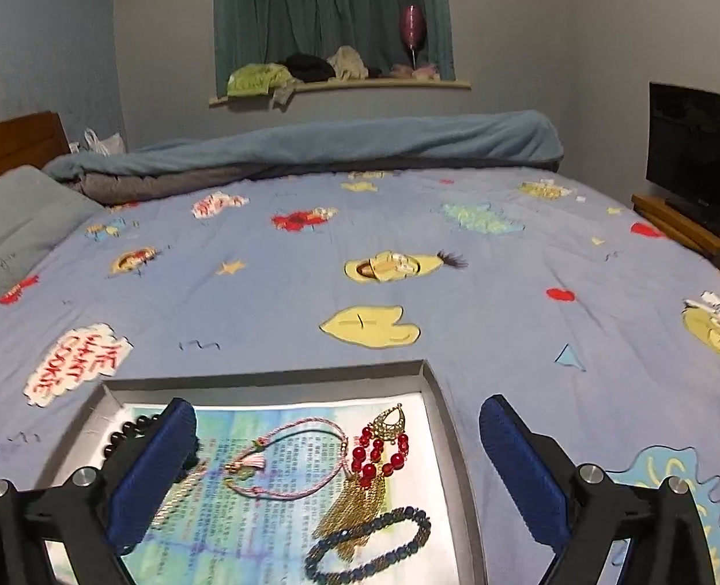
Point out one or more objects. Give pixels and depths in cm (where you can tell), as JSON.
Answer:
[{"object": "red-and-gold tassel earring", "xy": [373, 474], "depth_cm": 21.2}, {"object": "blue bead bracelet", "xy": [368, 546]}, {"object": "TV", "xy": [713, 146]}, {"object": "grey tray", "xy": [449, 436], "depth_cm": 20.6}, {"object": "pink cord bracelet", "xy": [290, 463]}]

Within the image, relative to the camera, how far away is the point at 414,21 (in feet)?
6.508

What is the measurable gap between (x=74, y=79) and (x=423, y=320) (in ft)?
7.355

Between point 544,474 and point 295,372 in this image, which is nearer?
point 544,474

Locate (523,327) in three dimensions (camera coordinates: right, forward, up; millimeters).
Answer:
(168, 337, -34)

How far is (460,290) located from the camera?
411 mm

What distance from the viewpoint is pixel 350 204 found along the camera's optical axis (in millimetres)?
742

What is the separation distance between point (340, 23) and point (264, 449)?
2.872 meters

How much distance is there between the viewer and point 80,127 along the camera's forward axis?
1.377 meters

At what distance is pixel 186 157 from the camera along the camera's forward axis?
3.266 feet

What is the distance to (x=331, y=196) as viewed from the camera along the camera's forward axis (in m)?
0.811

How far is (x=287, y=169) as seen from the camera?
102.7cm

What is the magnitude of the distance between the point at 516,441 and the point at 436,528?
132 millimetres

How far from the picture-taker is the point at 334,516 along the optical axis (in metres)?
0.189

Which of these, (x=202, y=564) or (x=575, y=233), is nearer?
(x=202, y=564)

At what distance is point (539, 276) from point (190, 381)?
0.417 m

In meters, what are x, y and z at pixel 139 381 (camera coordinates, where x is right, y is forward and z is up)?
(-0.194, 0.263, -0.078)

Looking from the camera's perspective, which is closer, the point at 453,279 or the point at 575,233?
the point at 453,279
